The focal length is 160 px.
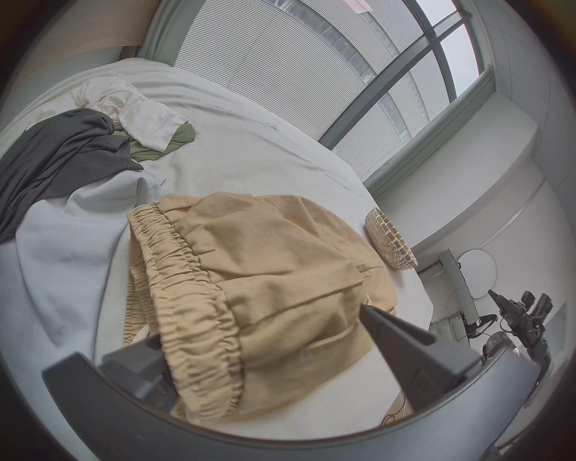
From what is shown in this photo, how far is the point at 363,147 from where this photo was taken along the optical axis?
131.8 centimetres

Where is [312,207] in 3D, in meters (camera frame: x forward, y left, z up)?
(0.244, -0.040, 0.037)

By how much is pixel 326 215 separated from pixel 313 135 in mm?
1315

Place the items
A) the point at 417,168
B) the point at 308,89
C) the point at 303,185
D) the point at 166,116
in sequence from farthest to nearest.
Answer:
the point at 417,168
the point at 308,89
the point at 303,185
the point at 166,116

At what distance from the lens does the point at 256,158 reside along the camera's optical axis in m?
0.360

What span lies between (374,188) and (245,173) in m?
1.789

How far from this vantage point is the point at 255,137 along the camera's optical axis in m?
0.433

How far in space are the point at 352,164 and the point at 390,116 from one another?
60.8cm

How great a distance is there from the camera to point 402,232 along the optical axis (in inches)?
61.56

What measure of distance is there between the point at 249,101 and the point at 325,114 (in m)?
0.708

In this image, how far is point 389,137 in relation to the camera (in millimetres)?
1245

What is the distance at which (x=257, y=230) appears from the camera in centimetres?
11.2

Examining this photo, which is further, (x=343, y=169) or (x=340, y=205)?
(x=343, y=169)

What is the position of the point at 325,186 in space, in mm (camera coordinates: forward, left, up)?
(534, -135, 156)

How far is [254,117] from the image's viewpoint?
1.839 ft

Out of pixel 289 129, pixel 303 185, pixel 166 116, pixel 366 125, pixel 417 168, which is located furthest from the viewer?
pixel 417 168

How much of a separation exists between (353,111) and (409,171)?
40.91 inches

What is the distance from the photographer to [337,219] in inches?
10.59

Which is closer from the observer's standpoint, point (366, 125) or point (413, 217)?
point (366, 125)

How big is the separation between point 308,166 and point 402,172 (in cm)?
163.8

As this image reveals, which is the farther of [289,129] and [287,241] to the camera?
[289,129]

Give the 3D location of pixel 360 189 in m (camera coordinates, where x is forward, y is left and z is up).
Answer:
(1.006, -0.514, 0.288)

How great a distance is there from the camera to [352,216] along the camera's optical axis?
52.6 centimetres
